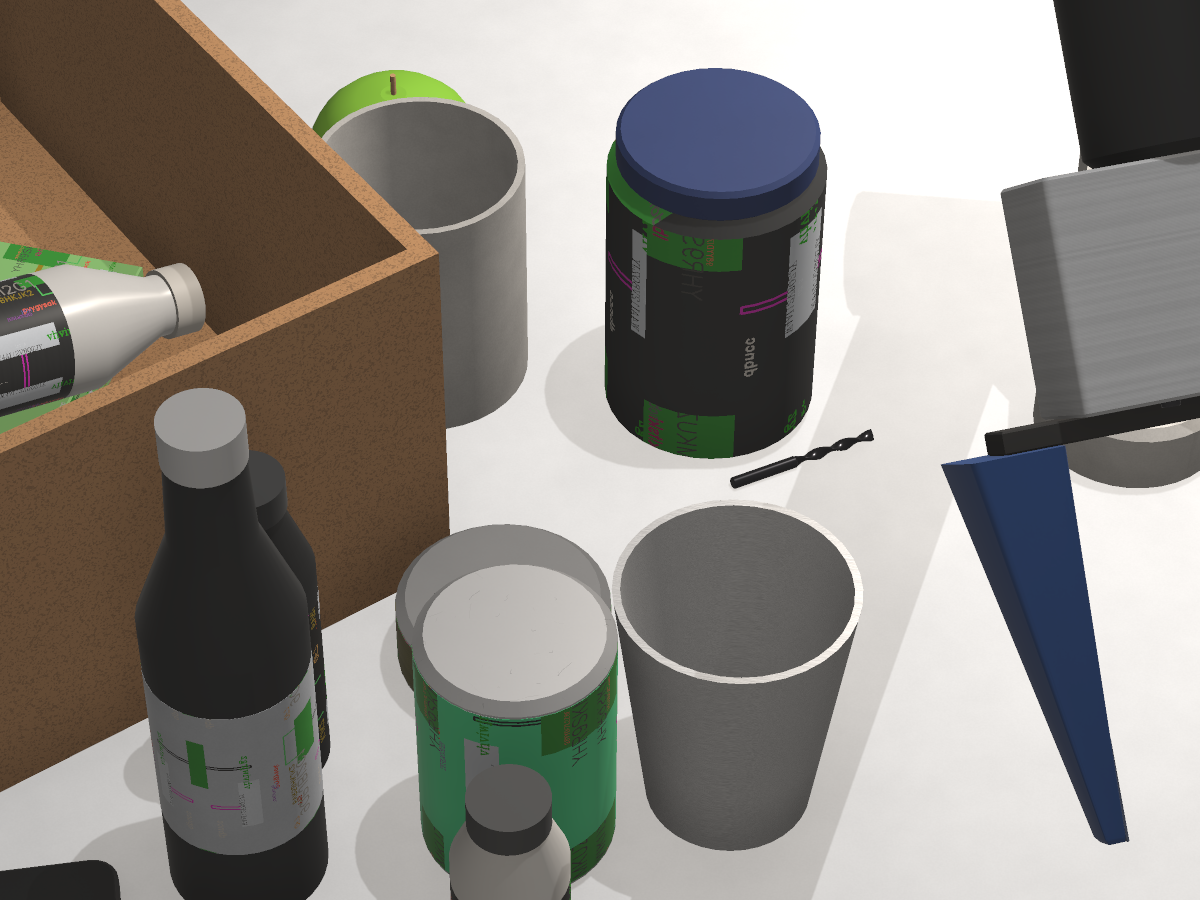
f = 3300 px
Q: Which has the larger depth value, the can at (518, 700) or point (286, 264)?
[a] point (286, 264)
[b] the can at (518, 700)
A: a
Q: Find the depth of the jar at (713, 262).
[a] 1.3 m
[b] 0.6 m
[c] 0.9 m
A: a
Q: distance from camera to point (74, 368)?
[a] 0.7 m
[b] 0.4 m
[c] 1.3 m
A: c
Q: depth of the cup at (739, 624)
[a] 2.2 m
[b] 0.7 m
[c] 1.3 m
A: c
